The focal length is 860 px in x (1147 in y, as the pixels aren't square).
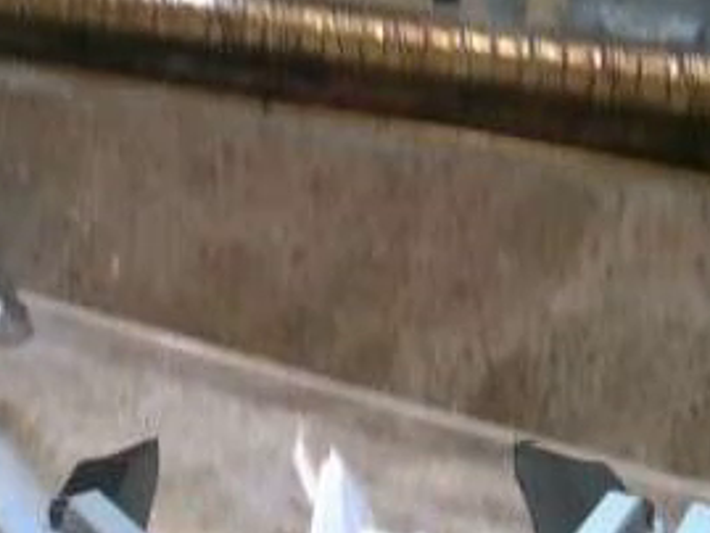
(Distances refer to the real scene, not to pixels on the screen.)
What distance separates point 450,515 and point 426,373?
4.46 inches

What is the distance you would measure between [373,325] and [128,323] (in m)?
0.175

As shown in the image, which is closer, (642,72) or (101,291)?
(642,72)

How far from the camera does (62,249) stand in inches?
23.52

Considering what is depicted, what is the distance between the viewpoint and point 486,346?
51.8cm

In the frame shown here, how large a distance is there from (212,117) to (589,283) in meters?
0.246

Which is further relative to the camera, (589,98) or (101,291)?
(101,291)

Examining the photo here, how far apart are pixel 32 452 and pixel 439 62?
276mm

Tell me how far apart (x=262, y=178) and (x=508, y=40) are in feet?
0.544

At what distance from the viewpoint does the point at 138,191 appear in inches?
22.60

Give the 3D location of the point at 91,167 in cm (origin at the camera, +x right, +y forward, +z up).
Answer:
(-18.4, 58.3, 5.1)

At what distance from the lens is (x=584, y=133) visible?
48.8 cm

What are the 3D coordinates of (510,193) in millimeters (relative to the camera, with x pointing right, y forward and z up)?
(89, 505, 32)

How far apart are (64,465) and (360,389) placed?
0.628ft

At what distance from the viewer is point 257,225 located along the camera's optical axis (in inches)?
21.74

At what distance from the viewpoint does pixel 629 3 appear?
125.4 cm

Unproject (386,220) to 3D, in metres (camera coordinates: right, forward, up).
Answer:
(0.018, 0.527, 0.021)

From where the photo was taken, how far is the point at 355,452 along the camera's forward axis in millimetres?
472

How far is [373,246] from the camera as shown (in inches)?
20.93

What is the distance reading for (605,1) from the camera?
4.143 feet
